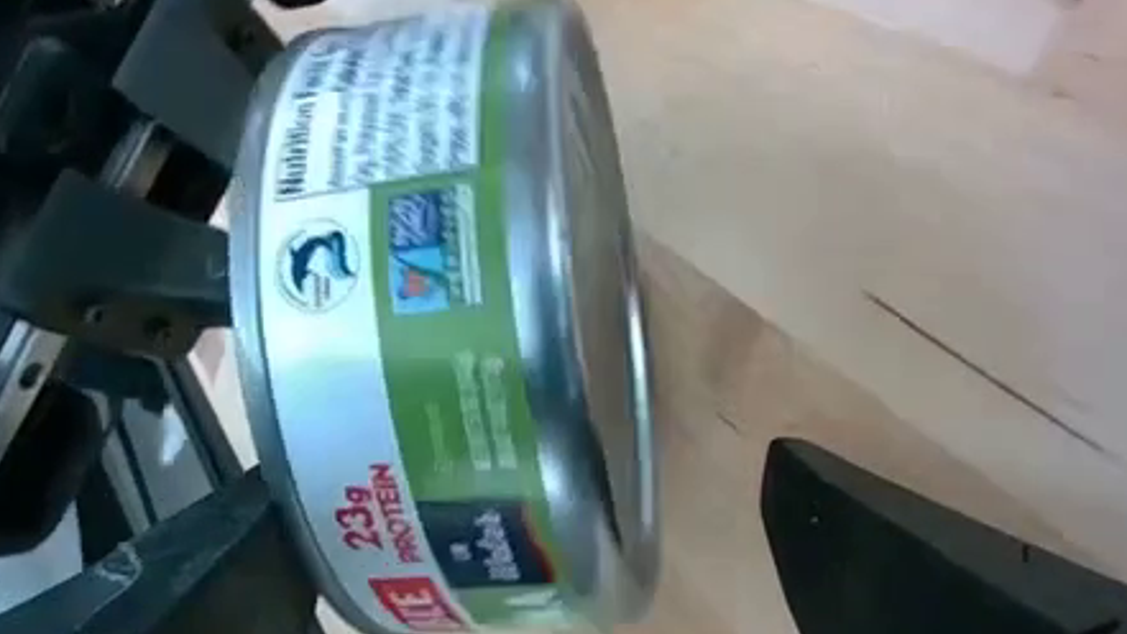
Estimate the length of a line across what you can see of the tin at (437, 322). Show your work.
Physical size ≈ 6.7 cm
Opposite edges: (394, 21), (482, 626)
Size in pixels = √((482 - 394)² + (626 - 21)²) = 611 px
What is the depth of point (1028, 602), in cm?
6.5
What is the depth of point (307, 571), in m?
0.09
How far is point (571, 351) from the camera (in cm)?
7.6
